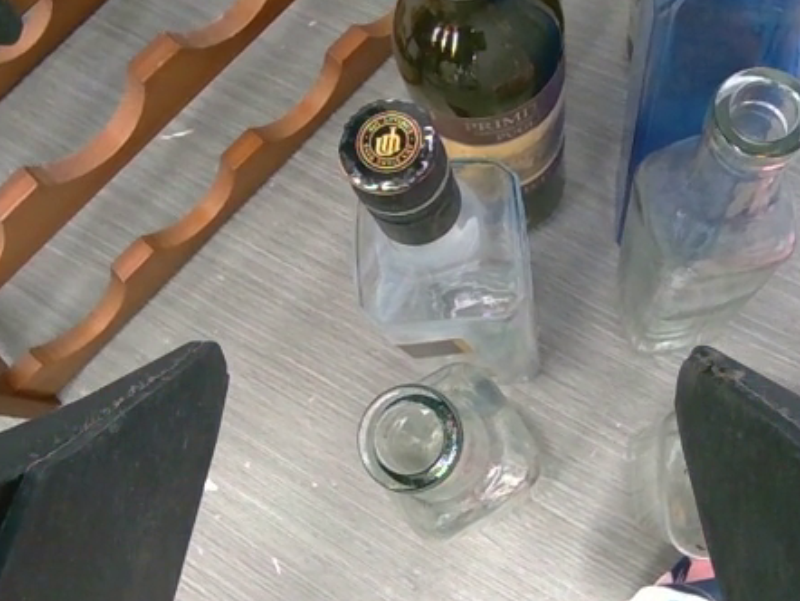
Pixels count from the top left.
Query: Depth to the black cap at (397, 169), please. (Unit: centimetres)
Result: The black cap at (397, 169) appears at a camera distance of 21.3 centimetres.
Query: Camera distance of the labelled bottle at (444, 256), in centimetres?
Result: The distance between the lens and the labelled bottle at (444, 256) is 27.3 centimetres.
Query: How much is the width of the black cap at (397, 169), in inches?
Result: The span of the black cap at (397, 169) from edge to edge is 1.1 inches.
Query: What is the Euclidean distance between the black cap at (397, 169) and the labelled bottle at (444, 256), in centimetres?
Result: The distance of the black cap at (397, 169) from the labelled bottle at (444, 256) is about 6.6 centimetres.
